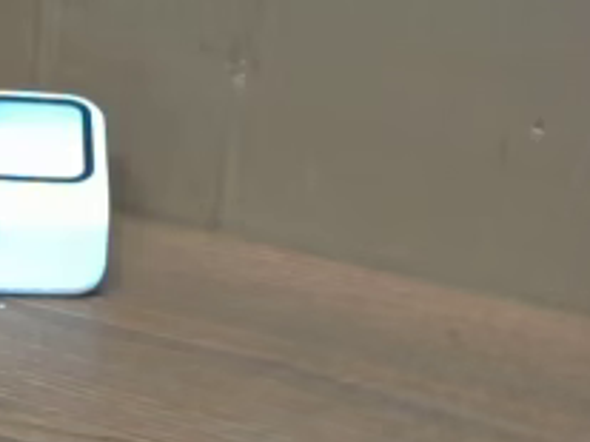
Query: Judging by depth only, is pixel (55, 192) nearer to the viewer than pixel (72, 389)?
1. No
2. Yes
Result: 1. No
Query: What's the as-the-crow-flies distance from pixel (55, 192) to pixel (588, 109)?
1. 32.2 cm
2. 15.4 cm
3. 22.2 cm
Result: 1. 32.2 cm
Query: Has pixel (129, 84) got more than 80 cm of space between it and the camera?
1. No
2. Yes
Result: 1. No
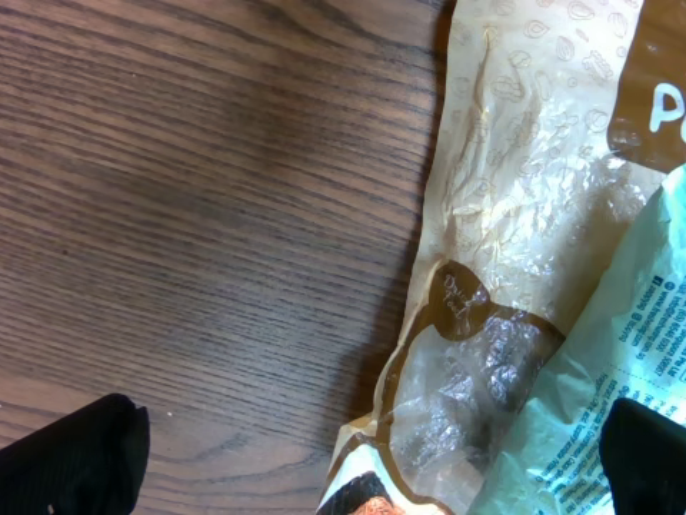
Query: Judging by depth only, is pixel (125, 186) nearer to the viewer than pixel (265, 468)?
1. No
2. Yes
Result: 2. Yes
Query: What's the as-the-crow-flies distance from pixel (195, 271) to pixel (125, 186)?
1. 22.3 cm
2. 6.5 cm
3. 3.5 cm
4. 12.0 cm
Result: 3. 3.5 cm
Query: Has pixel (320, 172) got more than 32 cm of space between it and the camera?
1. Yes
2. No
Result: 2. No
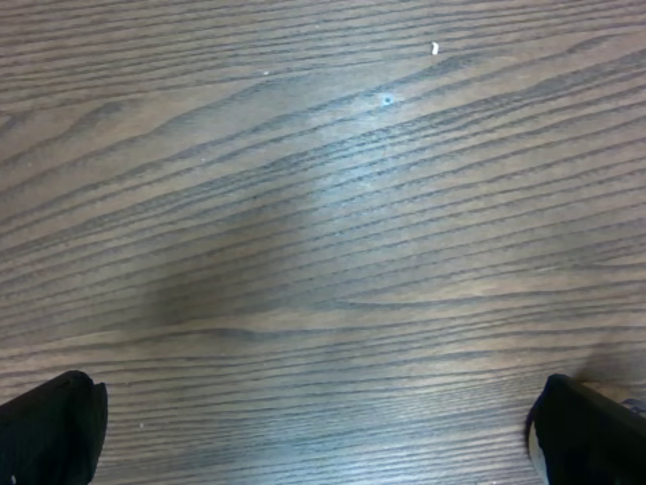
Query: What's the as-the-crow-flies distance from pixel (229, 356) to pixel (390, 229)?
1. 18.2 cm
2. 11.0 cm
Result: 2. 11.0 cm
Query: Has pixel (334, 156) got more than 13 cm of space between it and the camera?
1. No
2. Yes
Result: 2. Yes
